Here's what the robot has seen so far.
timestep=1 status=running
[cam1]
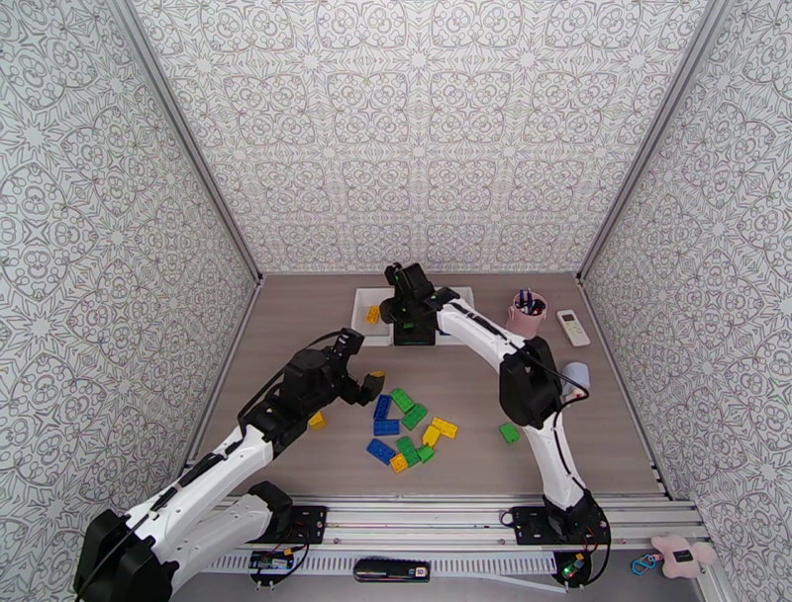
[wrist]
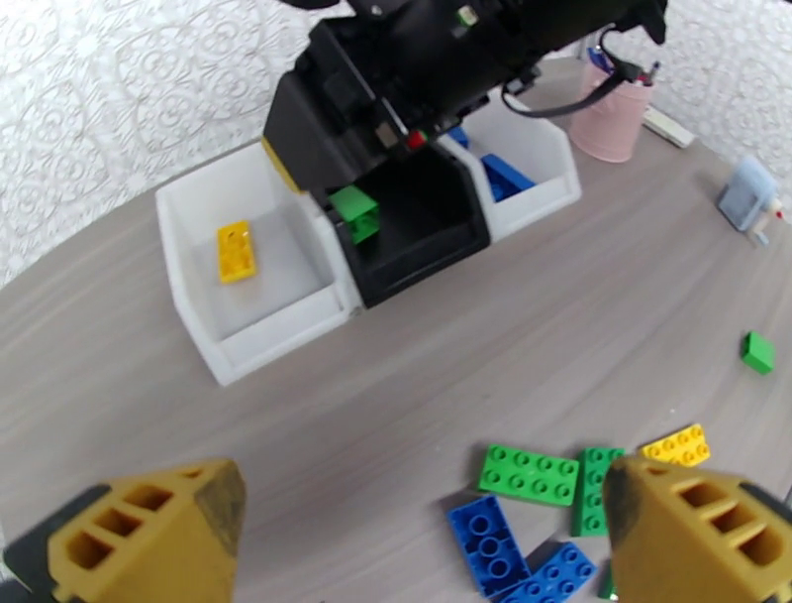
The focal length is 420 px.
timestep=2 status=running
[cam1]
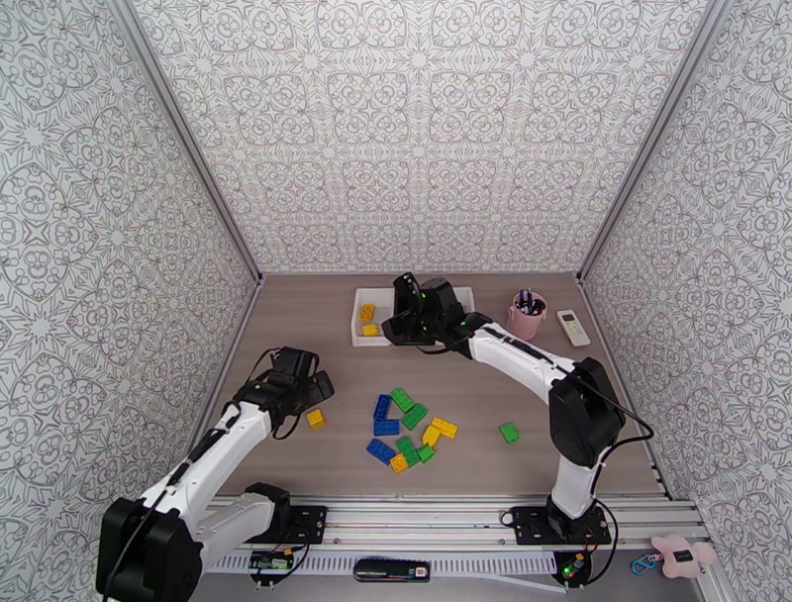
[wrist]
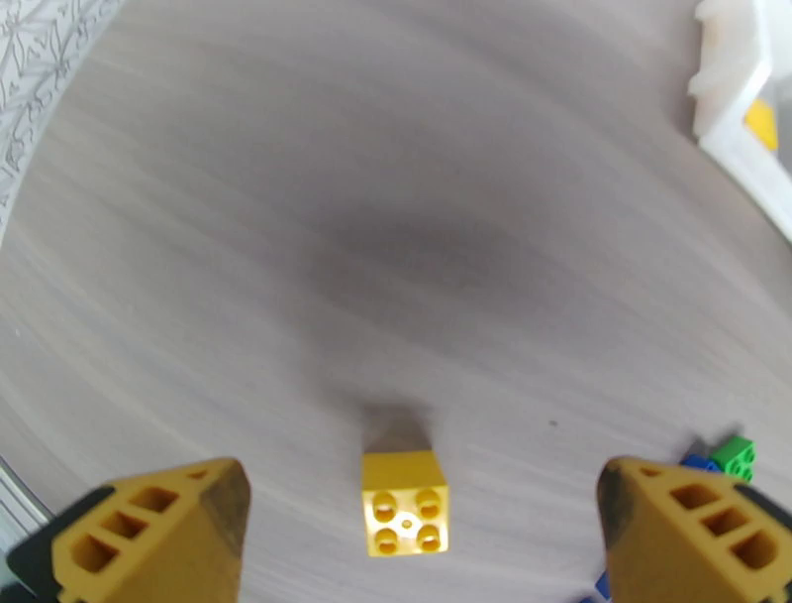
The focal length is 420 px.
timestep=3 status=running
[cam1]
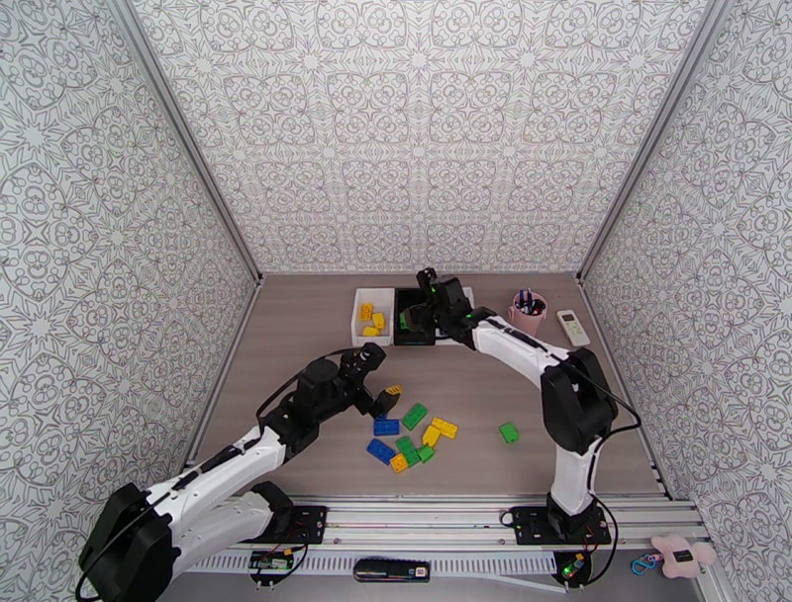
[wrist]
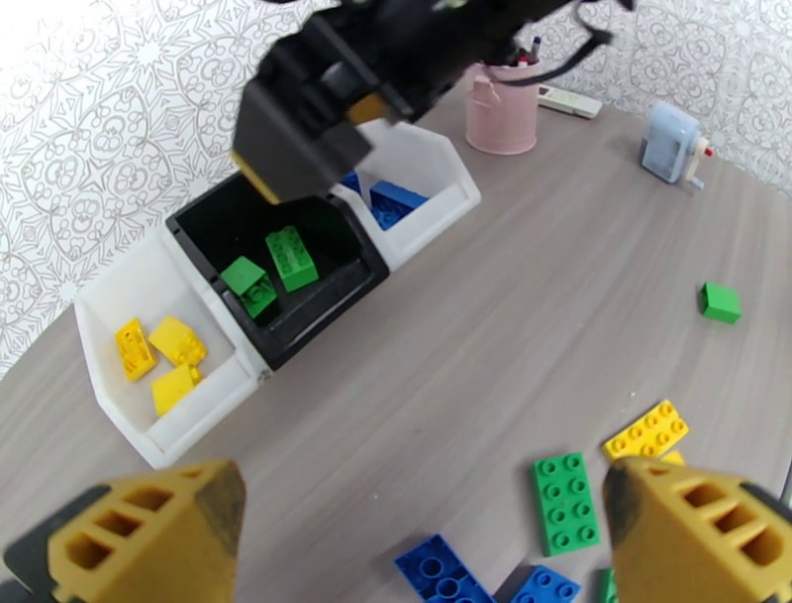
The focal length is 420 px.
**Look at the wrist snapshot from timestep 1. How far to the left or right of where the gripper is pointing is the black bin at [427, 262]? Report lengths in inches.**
Right by 0.3 inches.

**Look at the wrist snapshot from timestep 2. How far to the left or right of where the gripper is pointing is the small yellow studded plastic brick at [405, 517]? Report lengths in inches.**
Left by 0.2 inches.

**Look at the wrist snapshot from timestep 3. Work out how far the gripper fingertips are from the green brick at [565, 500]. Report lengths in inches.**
6.5 inches.

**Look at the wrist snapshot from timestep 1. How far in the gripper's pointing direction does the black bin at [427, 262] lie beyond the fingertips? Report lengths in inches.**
9.2 inches.

